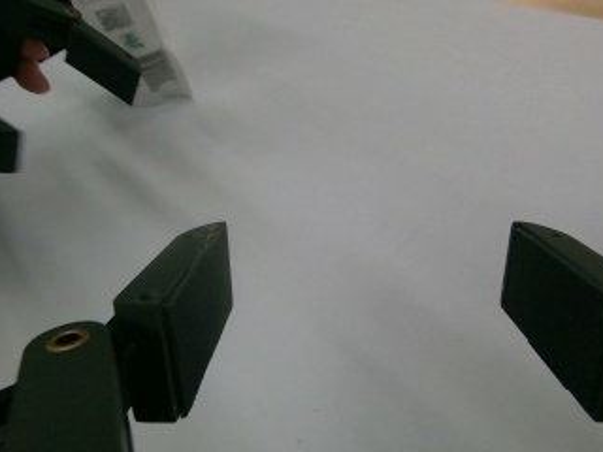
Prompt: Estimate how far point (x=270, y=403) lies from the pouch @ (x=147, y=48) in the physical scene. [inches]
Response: 11.0 in

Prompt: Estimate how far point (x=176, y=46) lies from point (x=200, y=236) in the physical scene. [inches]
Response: 15.6 in

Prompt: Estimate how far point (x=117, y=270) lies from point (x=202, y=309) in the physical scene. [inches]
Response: 7.4 in

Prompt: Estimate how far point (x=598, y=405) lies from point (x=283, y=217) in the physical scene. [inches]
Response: 7.5 in

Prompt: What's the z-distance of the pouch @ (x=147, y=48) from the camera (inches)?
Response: 12.8 in

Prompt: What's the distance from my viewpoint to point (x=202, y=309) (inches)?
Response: 3.2 in

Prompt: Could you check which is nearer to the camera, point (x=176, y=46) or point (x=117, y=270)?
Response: point (x=117, y=270)

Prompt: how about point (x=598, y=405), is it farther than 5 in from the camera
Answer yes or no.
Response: no

